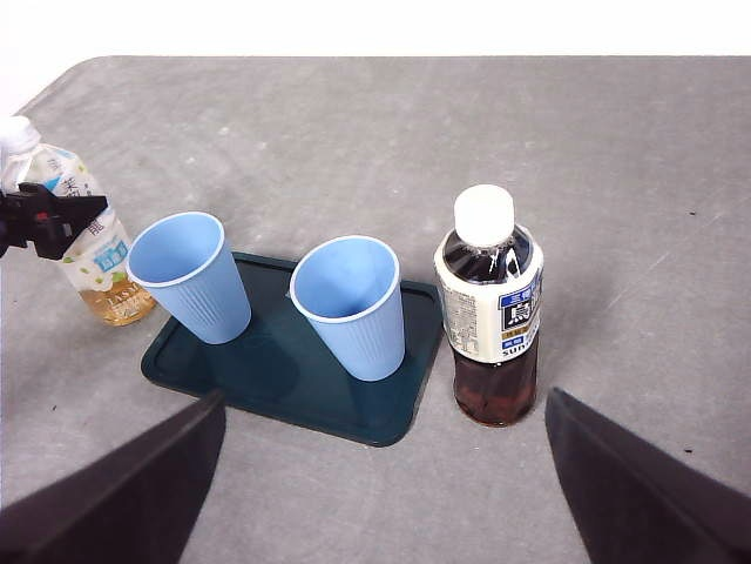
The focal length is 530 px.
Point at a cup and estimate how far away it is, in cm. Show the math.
Position in the image: (181, 259)
Endpoints: (149, 227), (250, 316)
Size in the image = sqrt((250 - 149)^2 + (316 - 227)^2) = 135 px
Actual size: about 11.9 cm
Distance from the camera = focal length * actual size / size in the image = 530 * 11.9 / 135 = 46.7 cm
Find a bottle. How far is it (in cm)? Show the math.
Position in the image: (488, 259)
Endpoints: (441, 305), (540, 305)
Size in the image = 540 - 441 = 99 px
Actual size: about 5.8 cm
Distance from the camera = focal length * actual size / size in the image = 530 * 5.8 / 99 = 31.1 cm
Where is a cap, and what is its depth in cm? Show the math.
Position in the image: (484, 208)
Endpoints: (484, 185), (484, 247)
Size in the image = 247 - 185 = 62 px
Actual size: about 3.3 cm
Distance from the camera = focal length * actual size / size in the image = 530 * 3.3 / 62 = 28.2 cm
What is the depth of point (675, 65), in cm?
66.1
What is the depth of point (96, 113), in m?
0.83
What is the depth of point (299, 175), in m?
0.65
